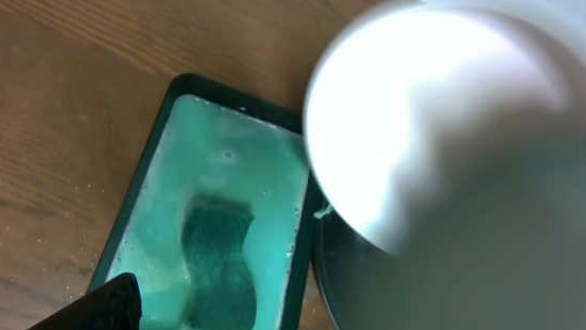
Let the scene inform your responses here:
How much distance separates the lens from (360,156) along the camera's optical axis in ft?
0.816

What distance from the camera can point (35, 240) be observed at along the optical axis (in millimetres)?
296

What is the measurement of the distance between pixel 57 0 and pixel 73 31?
0.042 metres

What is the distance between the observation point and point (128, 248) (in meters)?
0.317

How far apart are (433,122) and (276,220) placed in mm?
205

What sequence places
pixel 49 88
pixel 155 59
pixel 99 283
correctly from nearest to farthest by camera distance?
pixel 99 283, pixel 49 88, pixel 155 59

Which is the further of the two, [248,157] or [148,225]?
[248,157]

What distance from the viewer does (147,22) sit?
15.89 inches

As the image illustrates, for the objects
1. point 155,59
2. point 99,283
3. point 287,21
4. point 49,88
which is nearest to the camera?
point 99,283

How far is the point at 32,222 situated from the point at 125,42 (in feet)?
0.708

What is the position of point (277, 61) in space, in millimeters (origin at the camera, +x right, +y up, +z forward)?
(-21, 137, 456)

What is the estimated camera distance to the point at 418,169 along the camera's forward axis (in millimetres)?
244

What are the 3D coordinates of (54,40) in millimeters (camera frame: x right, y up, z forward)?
(-256, 134, 357)

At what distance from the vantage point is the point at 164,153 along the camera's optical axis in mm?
356

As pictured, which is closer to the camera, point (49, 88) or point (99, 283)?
point (99, 283)

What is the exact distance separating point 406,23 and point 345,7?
37.3 cm

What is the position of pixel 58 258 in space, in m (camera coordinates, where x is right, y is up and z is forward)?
(-0.213, -0.085, 0.299)

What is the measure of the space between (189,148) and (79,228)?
13.1 cm

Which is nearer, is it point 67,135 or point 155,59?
point 67,135

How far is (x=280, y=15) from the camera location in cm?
48.2

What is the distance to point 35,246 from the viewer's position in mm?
295

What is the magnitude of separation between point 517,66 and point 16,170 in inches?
15.81

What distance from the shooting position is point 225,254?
1.089 ft
